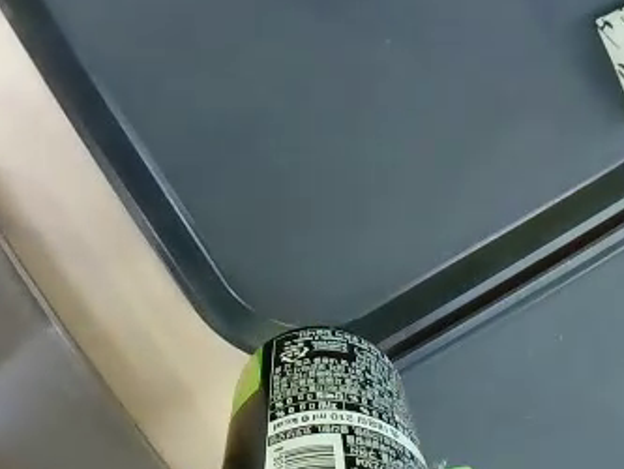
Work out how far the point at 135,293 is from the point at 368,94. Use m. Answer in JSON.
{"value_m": 0.129}
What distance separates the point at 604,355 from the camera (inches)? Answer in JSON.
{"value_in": 11.9}
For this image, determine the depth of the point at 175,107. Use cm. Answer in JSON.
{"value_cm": 26.7}
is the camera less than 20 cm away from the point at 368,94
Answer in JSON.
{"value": false}
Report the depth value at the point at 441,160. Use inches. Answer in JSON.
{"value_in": 10.9}
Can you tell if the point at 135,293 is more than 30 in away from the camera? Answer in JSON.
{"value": false}
